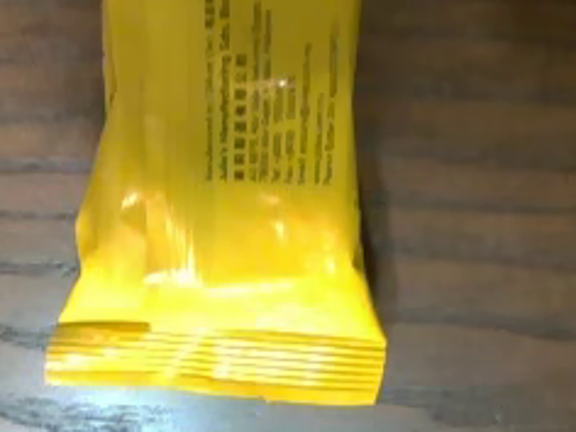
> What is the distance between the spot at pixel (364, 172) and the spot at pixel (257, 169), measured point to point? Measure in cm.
3.5 centimeters.
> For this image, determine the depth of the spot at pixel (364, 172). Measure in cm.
16.4 centimeters.
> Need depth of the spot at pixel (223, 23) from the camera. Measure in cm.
12.9 centimeters.
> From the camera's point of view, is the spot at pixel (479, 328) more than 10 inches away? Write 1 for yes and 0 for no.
0
